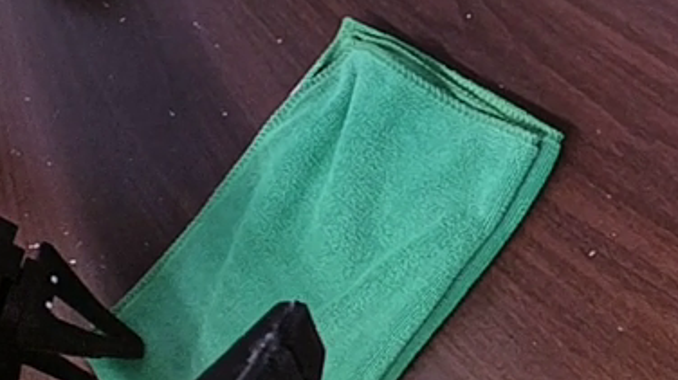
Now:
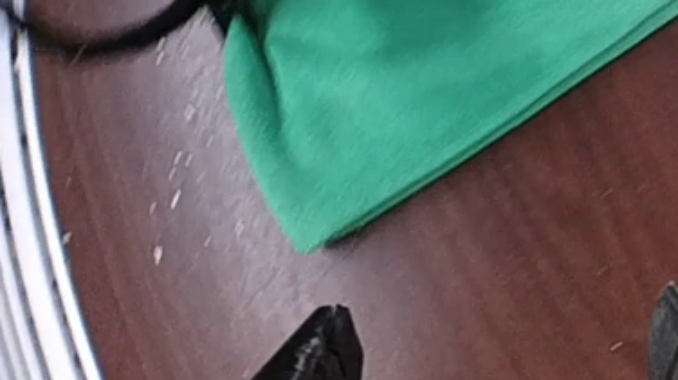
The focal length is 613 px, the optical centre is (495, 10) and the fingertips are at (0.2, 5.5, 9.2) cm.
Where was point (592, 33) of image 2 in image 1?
[404, 310]
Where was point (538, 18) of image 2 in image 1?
[352, 311]
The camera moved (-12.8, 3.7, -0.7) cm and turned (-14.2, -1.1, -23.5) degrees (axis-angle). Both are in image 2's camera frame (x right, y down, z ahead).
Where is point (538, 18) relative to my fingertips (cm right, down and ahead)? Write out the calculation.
Same point in image 1: (352, 311)
Lens distortion: too large to triangulate
Depth by eye ≈ 30.4 cm
Right of the camera = (x - centre x) * depth / focal length = (538 - 495) * 30.4 / 613 = 2.1 cm
Down from the camera = (y - centre y) * depth / focal length = (18 - 10) * 30.4 / 613 = 0.4 cm
Offset = (right, down, depth) - fingertips = (2.1, 0.4, 30.4) - (0.2, 5.5, 9.2) = (1.9, -5.1, 21.2) cm
Between the fingers? no
